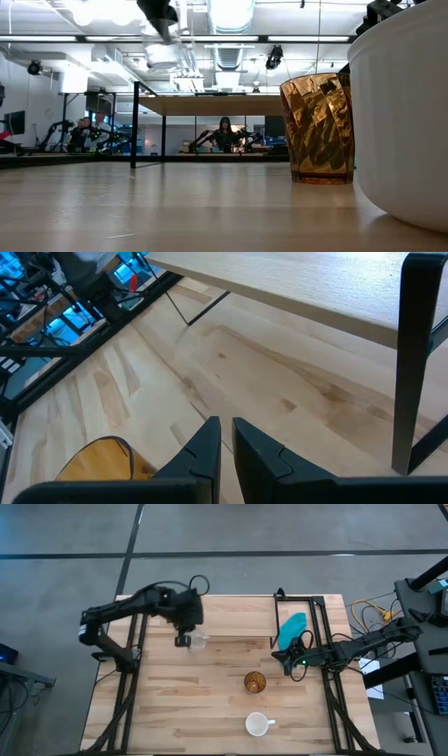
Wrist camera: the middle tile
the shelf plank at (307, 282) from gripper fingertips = 102 mm
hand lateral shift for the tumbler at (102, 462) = 102 mm left
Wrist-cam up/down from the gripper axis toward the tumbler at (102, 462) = Down
